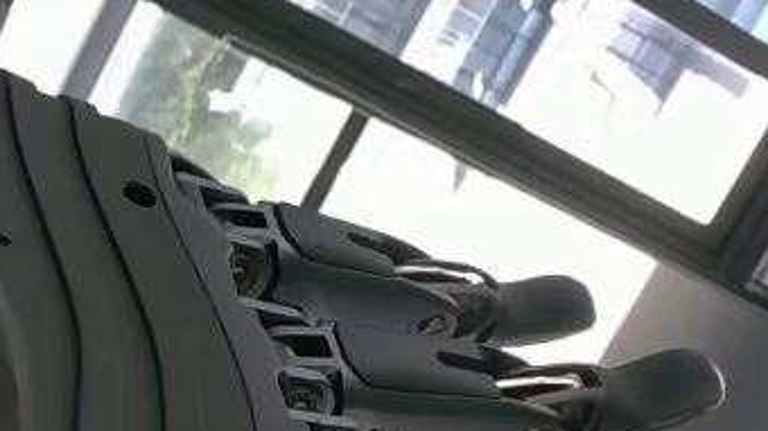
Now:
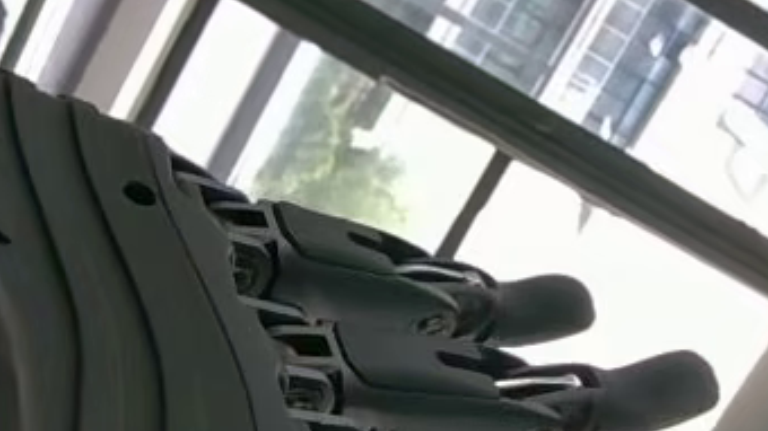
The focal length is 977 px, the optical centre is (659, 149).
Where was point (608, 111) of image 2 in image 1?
[480, 67]
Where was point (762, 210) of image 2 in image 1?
[634, 163]
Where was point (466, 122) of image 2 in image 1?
[320, 81]
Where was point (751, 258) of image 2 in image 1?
[621, 211]
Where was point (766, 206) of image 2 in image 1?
[636, 159]
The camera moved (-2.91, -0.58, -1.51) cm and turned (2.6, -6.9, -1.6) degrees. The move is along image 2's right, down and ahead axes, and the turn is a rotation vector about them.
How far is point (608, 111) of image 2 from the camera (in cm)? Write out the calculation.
In image 1: (480, 67)
Lens distortion: small
With the camera's turn undone = (480, 67) rotated by (-2.6, 6.9, 1.6) degrees = (602, 109)
Parallax in x = 602 - 608 = -6 px, too small to triangulate
Depth by eye ≈ 259.5 cm
